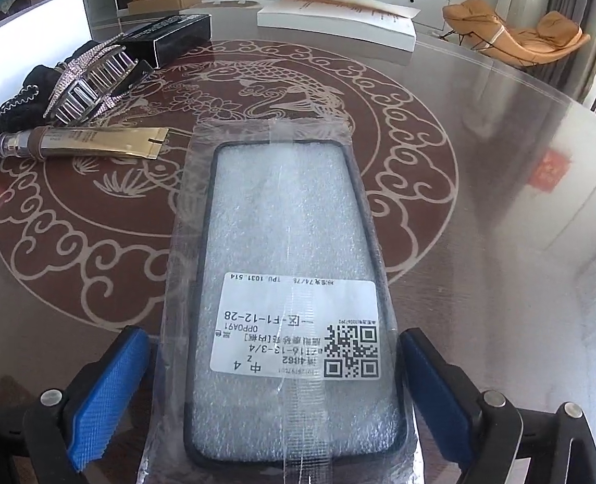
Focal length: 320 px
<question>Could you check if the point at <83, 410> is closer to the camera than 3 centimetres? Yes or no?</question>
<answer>no</answer>
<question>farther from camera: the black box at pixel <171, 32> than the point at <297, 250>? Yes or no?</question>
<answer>yes</answer>
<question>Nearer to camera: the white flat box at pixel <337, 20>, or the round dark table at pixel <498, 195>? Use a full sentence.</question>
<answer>Comparing the white flat box at pixel <337, 20> and the round dark table at pixel <498, 195>, the smaller distance from the camera belongs to the round dark table.</answer>
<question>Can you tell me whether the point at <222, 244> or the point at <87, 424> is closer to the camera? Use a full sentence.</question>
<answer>The point at <222, 244> and the point at <87, 424> differ in depth, and the closer of them is the point at <87, 424>.</answer>
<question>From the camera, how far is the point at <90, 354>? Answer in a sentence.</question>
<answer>The camera's distance to the point at <90, 354> comes out to 10.7 centimetres.</answer>
